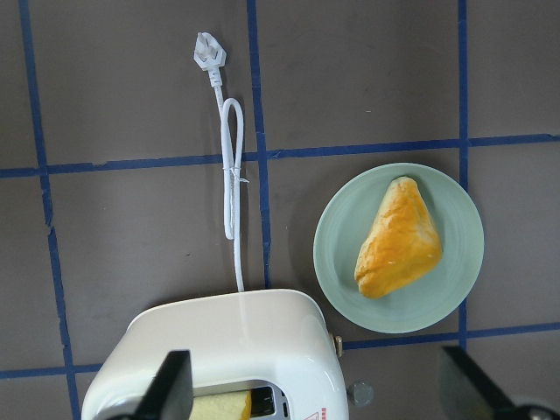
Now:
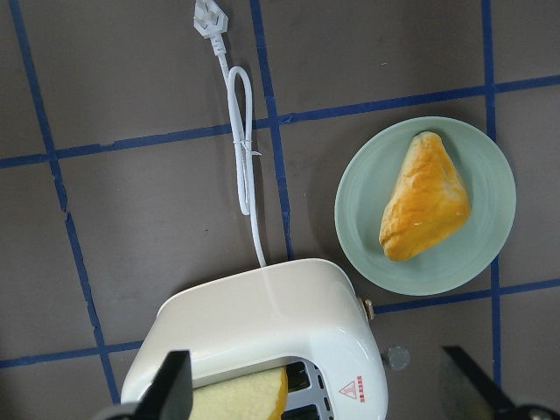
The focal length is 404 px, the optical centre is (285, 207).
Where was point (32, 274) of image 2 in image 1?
[8, 285]
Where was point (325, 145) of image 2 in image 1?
[308, 182]
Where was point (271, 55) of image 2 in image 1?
[264, 94]
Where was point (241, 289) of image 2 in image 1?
[216, 314]
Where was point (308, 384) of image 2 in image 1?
[272, 411]
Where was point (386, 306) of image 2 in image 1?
[355, 342]
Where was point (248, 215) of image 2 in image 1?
[231, 240]
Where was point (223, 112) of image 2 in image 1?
[215, 142]
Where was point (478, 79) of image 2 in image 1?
[453, 132]
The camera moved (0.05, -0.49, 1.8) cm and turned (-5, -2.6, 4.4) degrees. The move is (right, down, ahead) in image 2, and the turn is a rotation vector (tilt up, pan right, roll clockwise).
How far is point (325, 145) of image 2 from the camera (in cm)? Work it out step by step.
In image 1: (308, 182)
Lens distortion: small
Corrected for the turn = (308, 182) rotated by (5, 2.6, -4.4) degrees = (323, 144)
Shift in x = 323 − 325 = -2 px, too small to triangulate
Depth by eye ≈ 44.8 cm
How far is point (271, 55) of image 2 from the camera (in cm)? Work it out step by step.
In image 1: (264, 94)
Lens distortion: small
Corrected for the turn = (264, 94) rotated by (5, 2.6, -4.4) degrees = (272, 57)
Shift in y = 57 − 55 = 2 px, too small to triangulate
Depth by eye ≈ 42.6 cm
